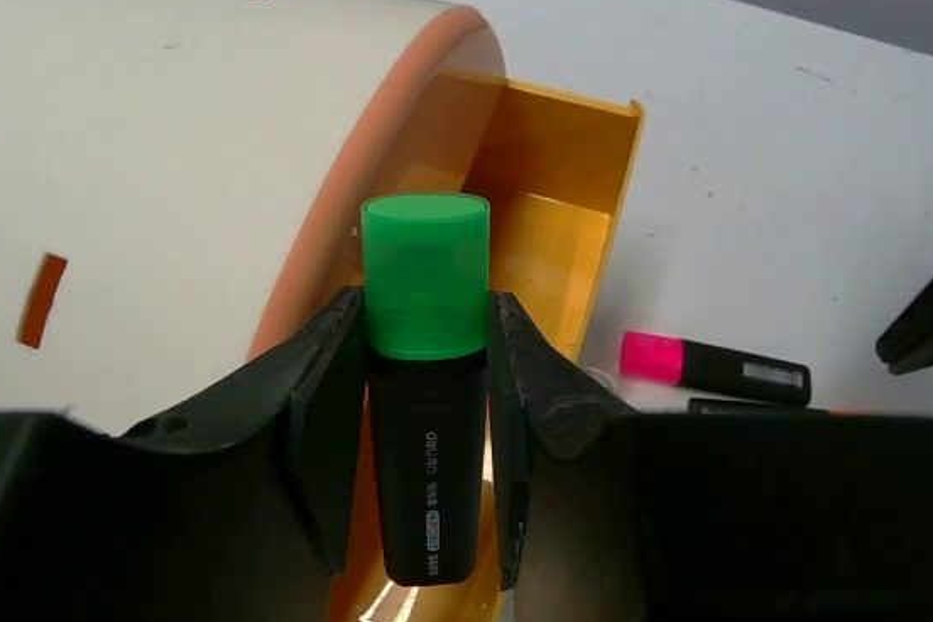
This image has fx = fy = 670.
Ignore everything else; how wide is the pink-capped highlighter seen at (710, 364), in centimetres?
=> 2.6 centimetres
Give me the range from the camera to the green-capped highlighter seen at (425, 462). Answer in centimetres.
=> 13.8 centimetres
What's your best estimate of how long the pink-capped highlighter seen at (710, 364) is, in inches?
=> 4.2 inches
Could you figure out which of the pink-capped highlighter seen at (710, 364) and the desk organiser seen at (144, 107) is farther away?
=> The pink-capped highlighter
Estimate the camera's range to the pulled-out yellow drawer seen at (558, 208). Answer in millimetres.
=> 325 millimetres
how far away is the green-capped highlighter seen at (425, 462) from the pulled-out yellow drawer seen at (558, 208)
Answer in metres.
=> 0.204 metres
